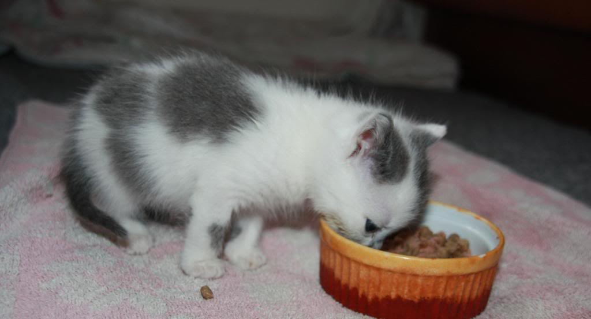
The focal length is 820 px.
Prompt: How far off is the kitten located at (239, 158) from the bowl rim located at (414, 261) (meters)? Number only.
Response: 0.104

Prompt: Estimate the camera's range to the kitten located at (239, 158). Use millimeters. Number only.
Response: 422

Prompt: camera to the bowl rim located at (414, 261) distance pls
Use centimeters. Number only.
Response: 38.7

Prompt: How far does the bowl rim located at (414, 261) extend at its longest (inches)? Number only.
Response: 3.4

